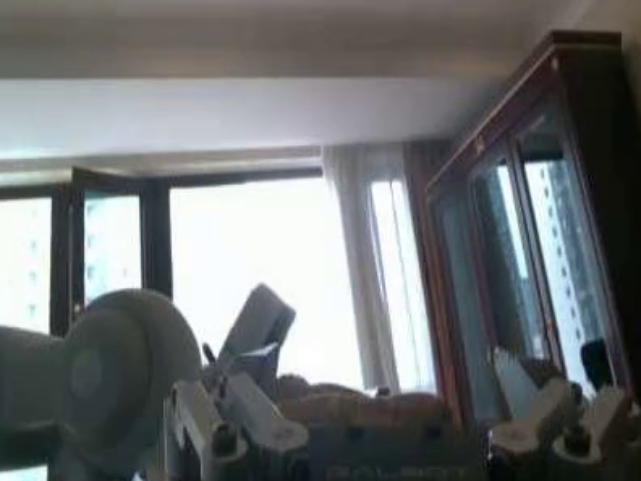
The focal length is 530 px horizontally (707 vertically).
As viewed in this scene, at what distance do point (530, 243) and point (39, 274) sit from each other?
287.9 centimetres

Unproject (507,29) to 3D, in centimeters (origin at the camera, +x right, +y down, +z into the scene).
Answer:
(117.2, -99.0, 316.4)

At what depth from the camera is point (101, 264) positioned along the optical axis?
3489 millimetres

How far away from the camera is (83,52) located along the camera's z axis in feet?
8.185

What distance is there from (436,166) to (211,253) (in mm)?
1791

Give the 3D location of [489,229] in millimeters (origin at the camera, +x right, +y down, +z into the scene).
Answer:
(997, -53, 3041)

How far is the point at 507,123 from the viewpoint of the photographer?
2.778m

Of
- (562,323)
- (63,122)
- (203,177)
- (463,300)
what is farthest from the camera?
(203,177)

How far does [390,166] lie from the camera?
4.049m

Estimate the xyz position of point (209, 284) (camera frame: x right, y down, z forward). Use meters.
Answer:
(-0.758, 0.218, 3.710)

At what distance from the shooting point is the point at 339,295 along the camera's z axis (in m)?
3.925

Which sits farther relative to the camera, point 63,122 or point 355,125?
point 355,125

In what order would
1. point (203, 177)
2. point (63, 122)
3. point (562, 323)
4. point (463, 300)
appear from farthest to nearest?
point (203, 177), point (463, 300), point (63, 122), point (562, 323)

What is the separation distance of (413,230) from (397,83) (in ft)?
3.798

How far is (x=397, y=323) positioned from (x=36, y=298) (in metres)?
2.325

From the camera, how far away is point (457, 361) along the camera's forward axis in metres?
3.583

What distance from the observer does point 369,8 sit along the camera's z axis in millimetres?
2780

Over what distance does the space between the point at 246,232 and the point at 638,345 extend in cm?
256.9

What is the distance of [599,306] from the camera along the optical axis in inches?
86.86

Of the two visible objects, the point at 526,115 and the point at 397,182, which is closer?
the point at 526,115

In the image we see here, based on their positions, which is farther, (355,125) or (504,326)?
(355,125)

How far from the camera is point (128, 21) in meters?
2.545

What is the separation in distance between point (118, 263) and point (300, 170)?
4.485 ft
